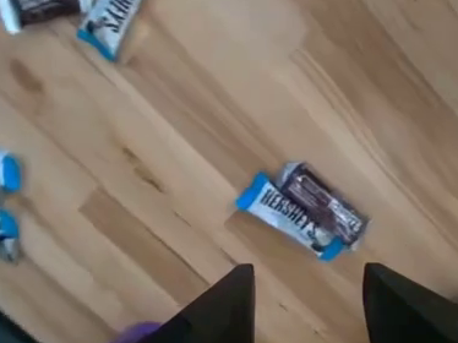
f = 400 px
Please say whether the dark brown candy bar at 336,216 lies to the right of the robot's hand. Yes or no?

Yes.

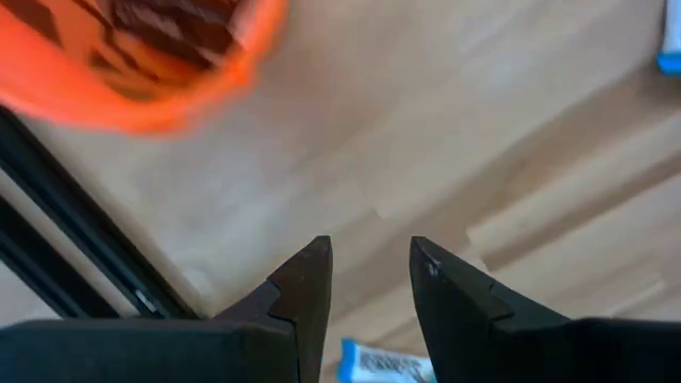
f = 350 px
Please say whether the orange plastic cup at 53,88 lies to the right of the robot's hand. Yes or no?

No.

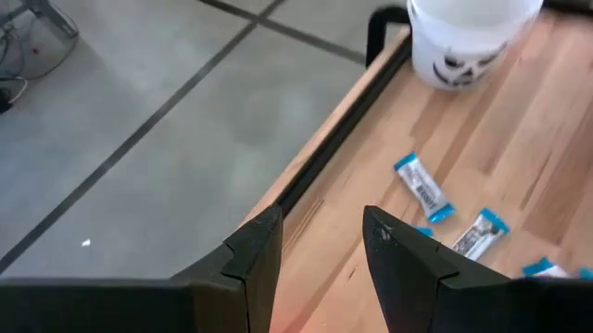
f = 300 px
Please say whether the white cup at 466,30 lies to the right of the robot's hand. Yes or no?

Yes.

